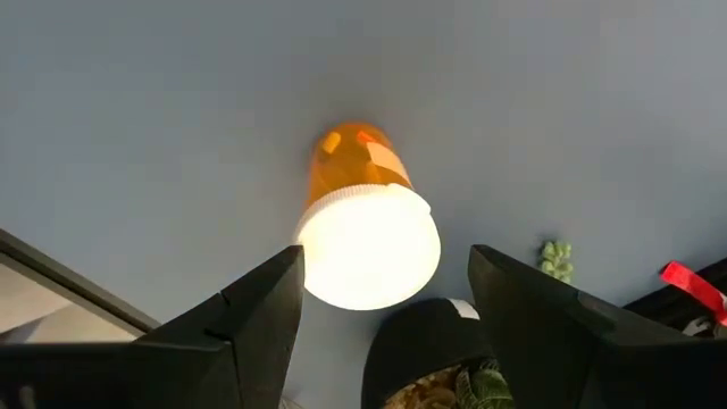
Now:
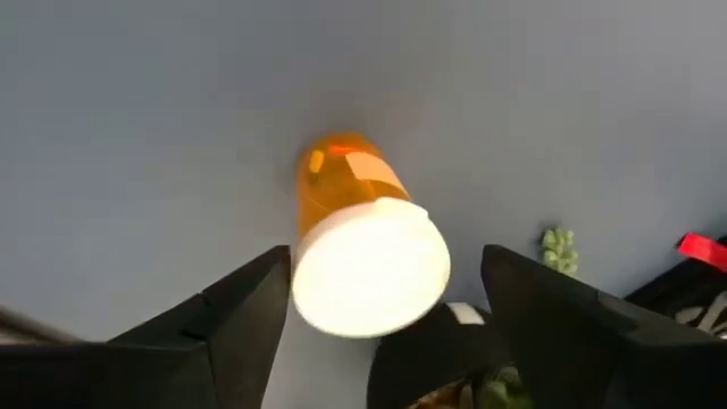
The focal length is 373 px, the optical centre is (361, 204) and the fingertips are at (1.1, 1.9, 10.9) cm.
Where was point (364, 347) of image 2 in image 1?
[363, 329]
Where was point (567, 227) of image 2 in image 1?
[566, 241]
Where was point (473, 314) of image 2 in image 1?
[471, 310]
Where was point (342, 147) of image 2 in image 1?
[356, 133]
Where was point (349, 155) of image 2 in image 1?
[364, 141]
